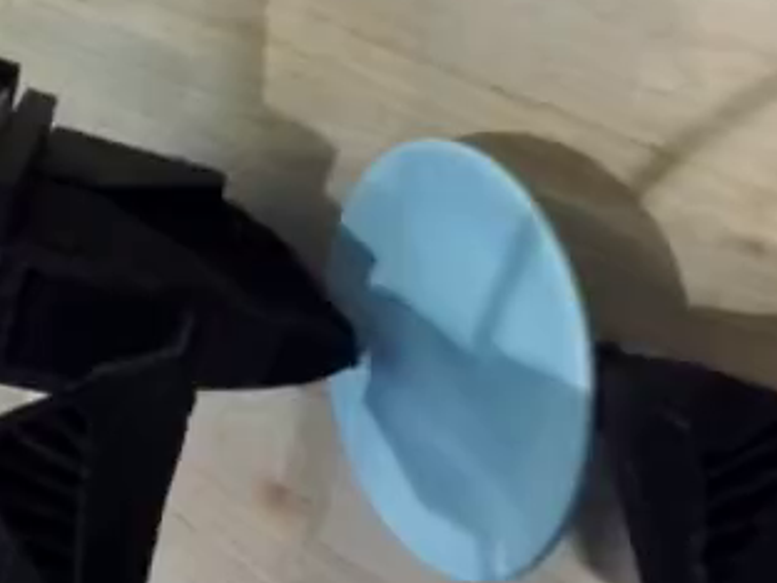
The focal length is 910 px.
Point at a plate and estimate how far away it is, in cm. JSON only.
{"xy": [461, 384], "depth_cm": 23.6}
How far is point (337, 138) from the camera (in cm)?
27.7
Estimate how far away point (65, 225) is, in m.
0.214
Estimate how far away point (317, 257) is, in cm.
28.7
